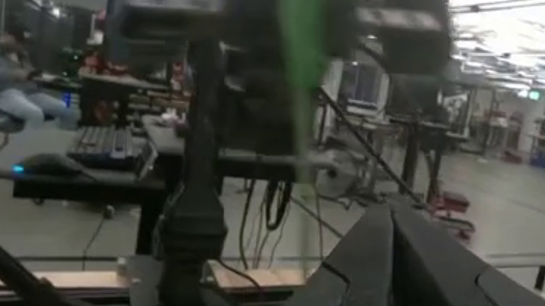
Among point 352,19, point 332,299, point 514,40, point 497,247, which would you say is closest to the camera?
point 332,299

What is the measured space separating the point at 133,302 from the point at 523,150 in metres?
5.33

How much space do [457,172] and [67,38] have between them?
4042mm

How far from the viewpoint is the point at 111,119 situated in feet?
11.47

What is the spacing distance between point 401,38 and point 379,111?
14.949 feet

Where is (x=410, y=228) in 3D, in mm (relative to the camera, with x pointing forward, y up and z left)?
(88, -14, -26)

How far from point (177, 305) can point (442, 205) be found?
4118 millimetres

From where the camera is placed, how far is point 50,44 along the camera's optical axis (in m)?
4.51

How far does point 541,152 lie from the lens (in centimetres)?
503.3

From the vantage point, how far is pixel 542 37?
4860 mm

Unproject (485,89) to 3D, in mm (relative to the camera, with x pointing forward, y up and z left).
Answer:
(4977, 709, -2352)

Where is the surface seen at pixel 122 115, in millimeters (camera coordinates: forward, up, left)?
(3499, 265, 1021)

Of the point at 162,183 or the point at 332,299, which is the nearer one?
the point at 332,299

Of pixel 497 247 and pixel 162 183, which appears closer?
pixel 162 183

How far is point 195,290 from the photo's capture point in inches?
26.01

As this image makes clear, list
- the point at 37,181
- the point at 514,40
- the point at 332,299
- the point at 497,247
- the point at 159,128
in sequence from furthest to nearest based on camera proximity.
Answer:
the point at 514,40 > the point at 497,247 > the point at 159,128 > the point at 37,181 > the point at 332,299

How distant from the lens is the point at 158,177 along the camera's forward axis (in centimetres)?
112.8

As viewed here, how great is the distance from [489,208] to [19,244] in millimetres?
4143

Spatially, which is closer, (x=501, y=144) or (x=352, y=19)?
(x=352, y=19)

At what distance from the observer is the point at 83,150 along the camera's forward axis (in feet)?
3.90

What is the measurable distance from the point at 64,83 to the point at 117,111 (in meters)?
0.83

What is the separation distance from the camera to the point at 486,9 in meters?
4.79

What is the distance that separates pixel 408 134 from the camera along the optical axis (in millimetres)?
4740
